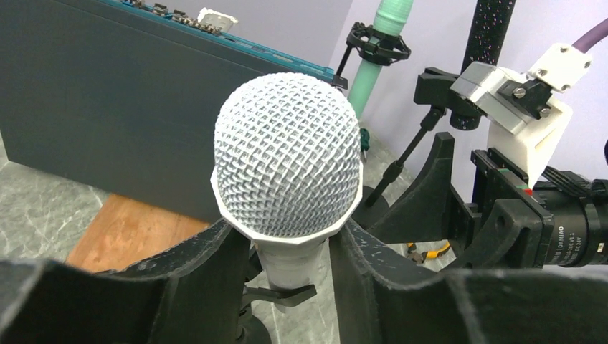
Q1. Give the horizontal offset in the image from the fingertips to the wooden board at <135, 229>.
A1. 26.0 centimeters to the left

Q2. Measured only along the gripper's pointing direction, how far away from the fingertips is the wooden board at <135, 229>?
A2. Roughly 15.6 centimeters

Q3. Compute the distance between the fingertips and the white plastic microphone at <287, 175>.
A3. Roughly 6.7 centimeters

